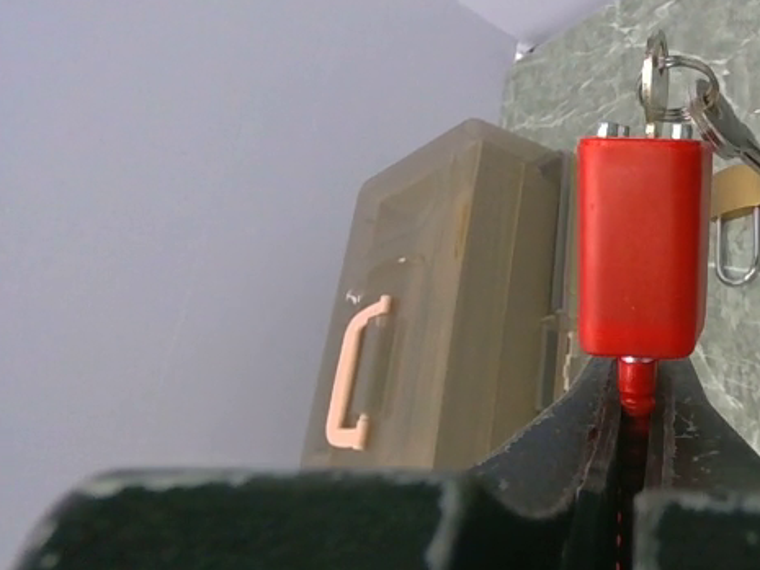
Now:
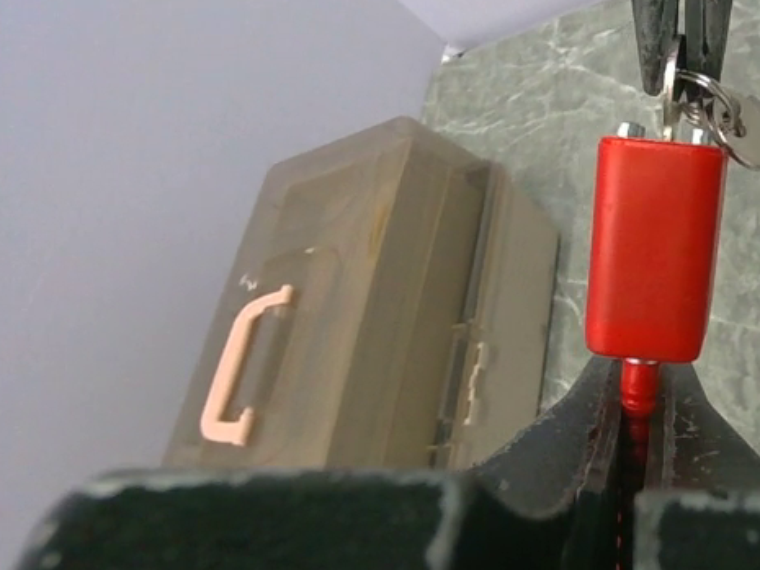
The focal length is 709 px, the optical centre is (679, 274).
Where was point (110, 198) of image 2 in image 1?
[230, 232]
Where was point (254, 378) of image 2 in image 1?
[365, 386]
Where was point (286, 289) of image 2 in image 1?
[385, 299]
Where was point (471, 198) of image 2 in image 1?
[547, 191]
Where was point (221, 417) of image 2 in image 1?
[342, 424]
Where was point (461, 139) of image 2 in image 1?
[539, 133]
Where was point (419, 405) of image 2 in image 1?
[517, 398]
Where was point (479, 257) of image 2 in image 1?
[561, 247]
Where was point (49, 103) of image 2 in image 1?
[170, 153]
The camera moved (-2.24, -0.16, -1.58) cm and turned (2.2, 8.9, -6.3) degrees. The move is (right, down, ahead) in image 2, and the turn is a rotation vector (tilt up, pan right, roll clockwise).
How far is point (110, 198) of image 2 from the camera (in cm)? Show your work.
In image 1: (230, 232)
Lens distortion: too large to triangulate
Depth by eye: about 62.9 cm
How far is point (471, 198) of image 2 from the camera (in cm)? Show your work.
In image 1: (547, 191)
Lens distortion: small
Corrected for the turn = (547, 191) rotated by (-2.2, -8.9, 6.3) degrees = (439, 195)
Parallax in x = 439 - 471 = -32 px
Pixels from centre = 439 - 679 = -240 px
Depth = (focal length * move right - pixels from centre * move ahead) / parallax = (709 * (-2.24) - (-240) * (-1.58)) / (-32) = (-1588.16 - 379.2) / (-32) = -1967.36 / (-32) = 61.5 cm
